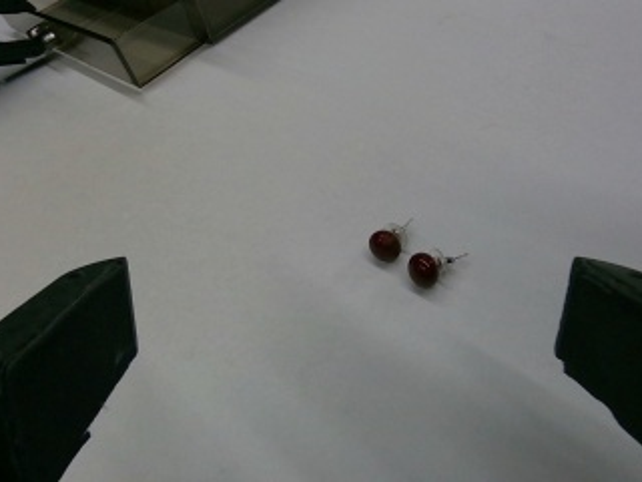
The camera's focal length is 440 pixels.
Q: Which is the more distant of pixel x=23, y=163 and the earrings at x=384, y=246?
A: Pixel x=23, y=163.
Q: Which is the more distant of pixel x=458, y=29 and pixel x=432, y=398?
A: Pixel x=458, y=29.
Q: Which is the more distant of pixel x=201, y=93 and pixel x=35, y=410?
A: Pixel x=201, y=93.
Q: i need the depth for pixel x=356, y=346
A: About 136 mm.
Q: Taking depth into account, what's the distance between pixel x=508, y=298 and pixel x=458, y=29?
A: About 170 mm.
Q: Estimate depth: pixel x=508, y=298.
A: About 137 mm.
